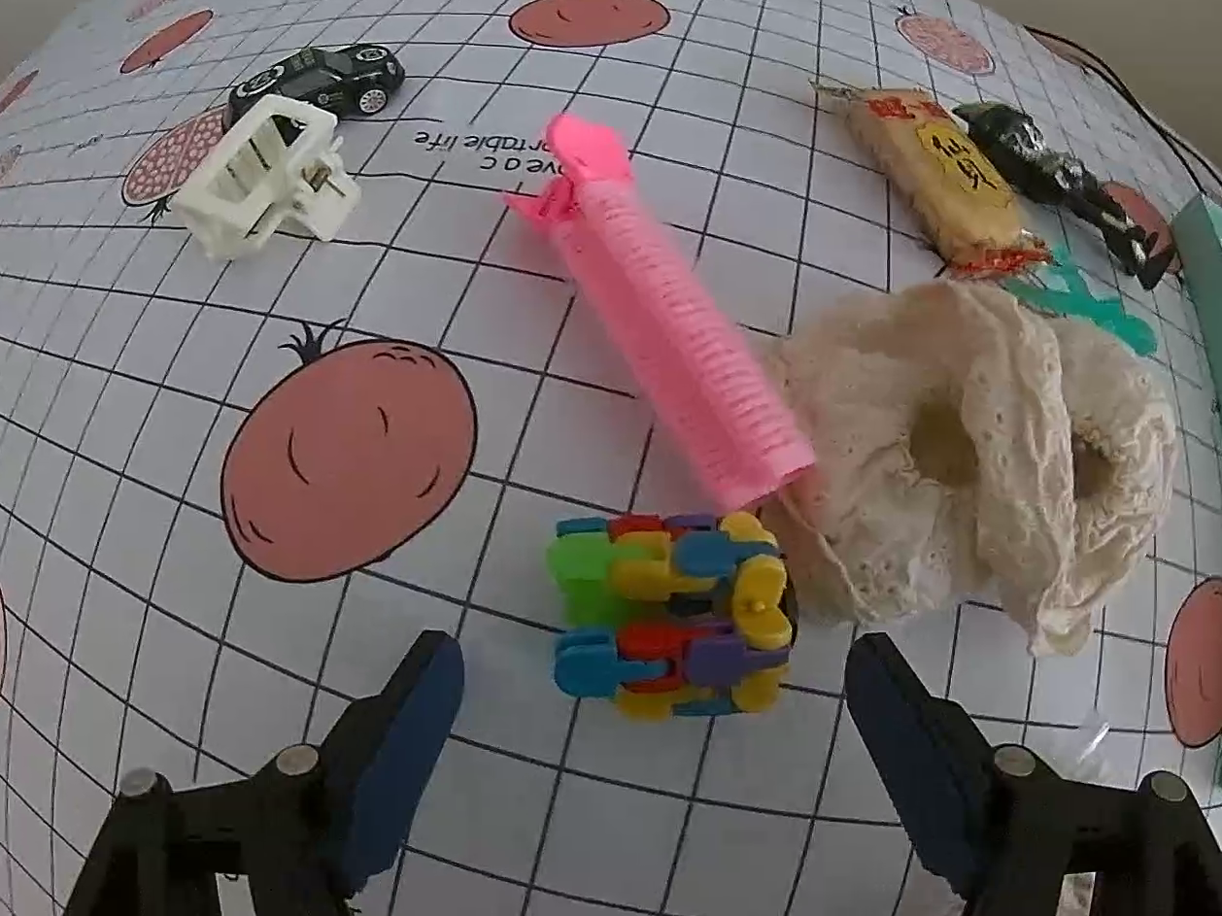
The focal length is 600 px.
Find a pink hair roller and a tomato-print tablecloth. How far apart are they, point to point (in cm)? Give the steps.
Pink hair roller: pixel (668, 322), depth ≈ 12.2 cm
Tomato-print tablecloth: pixel (168, 419), depth ≈ 13.1 cm
Difference in the image plane ≈ 14.4 cm
Depth difference = 13.1 − 12.2 = 0.9 cm
Total distance = √(difference in the image plane² + depth difference²) = √(14.4² + 0.9²) = 14.4 cm
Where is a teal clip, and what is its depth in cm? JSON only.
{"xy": [1085, 304], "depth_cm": 16.1}
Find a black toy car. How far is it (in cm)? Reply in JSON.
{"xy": [319, 81], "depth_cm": 15.0}
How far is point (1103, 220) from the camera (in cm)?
16.0
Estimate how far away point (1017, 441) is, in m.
0.10
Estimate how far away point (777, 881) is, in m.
0.11
